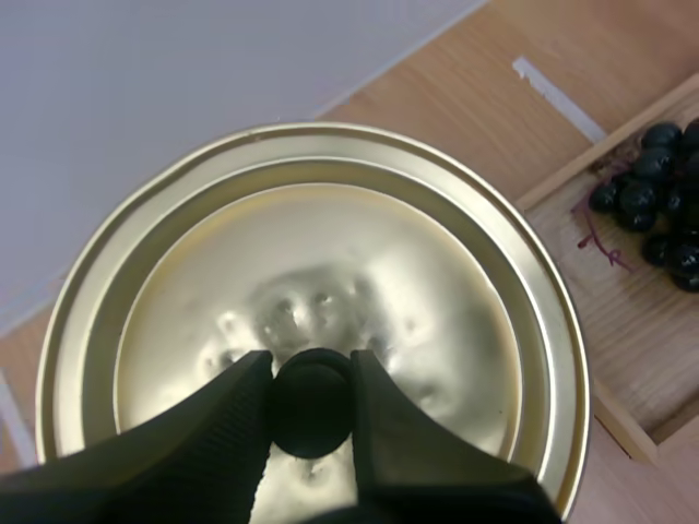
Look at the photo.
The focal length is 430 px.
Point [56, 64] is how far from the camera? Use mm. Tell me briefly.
Point [56, 64] appears at a camera distance of 375 millimeters.
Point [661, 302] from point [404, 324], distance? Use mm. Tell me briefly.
The distance of point [661, 302] from point [404, 324] is about 203 millimeters.
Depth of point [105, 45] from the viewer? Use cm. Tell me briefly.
Point [105, 45] sits 37.4 centimeters from the camera.
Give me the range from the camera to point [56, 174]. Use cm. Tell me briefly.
The depth of point [56, 174] is 34.3 centimeters.
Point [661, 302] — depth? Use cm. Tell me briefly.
Seen from the camera, point [661, 302] lies at a depth of 25.8 centimeters.
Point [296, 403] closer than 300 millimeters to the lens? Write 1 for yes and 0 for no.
1
